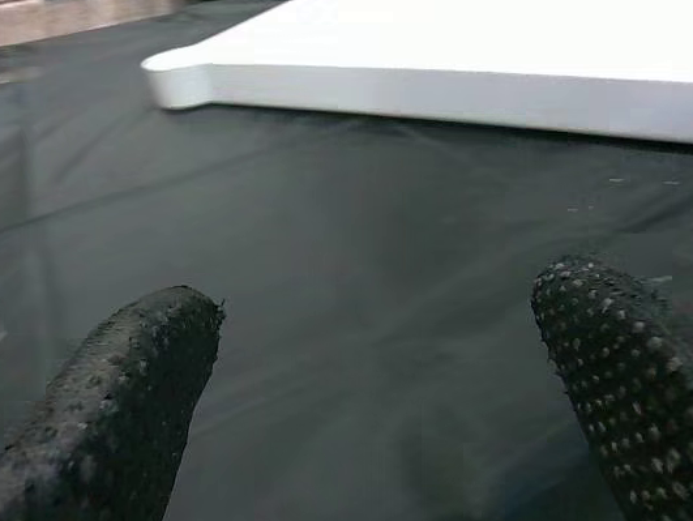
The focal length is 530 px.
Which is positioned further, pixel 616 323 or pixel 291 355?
pixel 291 355

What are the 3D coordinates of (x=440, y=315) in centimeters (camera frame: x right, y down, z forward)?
(3.4, 2.0, 18.8)

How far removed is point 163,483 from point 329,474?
0.249 feet

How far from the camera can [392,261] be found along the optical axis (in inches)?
8.53

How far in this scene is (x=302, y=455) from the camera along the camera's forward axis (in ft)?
0.482

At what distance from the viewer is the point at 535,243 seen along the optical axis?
21.8 cm

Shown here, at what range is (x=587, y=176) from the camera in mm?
261

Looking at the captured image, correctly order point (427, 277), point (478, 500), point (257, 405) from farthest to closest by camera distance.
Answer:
point (427, 277), point (257, 405), point (478, 500)

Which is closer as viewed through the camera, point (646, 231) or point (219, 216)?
point (646, 231)

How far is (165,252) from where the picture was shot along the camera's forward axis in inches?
9.35

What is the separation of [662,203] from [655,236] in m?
0.031

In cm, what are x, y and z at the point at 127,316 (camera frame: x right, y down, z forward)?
(-3.2, 0.8, 7.8)

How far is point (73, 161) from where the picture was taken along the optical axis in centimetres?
33.3

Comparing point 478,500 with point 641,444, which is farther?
point 478,500

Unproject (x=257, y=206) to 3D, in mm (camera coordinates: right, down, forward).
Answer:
(-45, -27, 265)

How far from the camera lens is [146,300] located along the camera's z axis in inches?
3.30

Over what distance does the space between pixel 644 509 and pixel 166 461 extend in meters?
0.066

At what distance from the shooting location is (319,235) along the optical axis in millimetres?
238

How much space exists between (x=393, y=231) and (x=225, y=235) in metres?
0.078

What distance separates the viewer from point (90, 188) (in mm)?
297

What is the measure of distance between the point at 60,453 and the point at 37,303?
187 millimetres

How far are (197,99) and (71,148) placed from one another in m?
0.098

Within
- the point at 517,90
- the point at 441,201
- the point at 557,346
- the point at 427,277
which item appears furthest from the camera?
the point at 517,90
